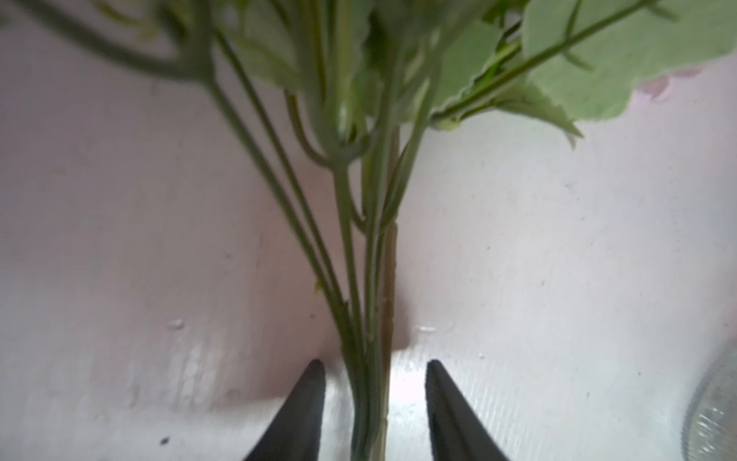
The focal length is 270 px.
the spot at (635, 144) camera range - 12 cm
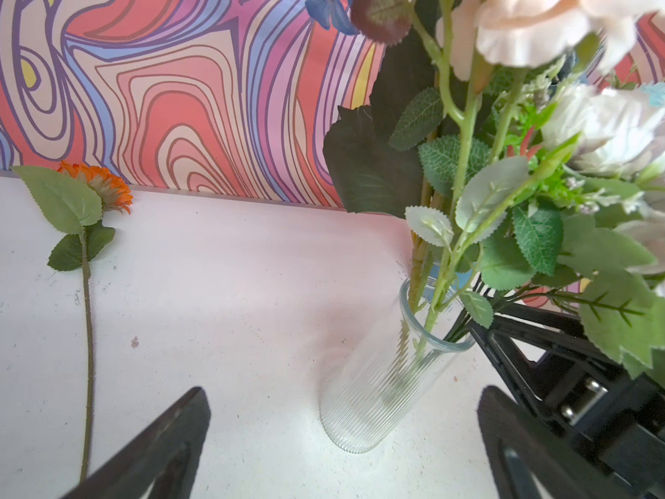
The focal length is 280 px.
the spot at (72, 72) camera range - 40 cm
